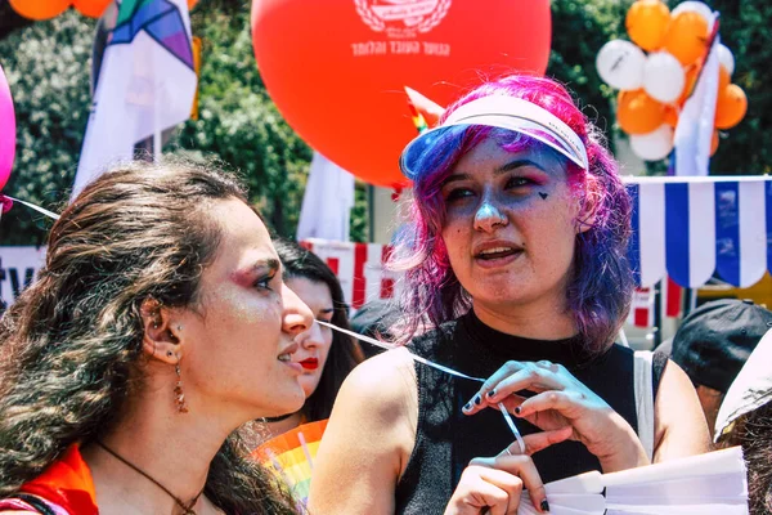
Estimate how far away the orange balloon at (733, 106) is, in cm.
782.0
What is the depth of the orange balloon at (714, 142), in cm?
787.5
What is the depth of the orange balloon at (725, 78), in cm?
777.0
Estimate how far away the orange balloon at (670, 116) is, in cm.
791.0
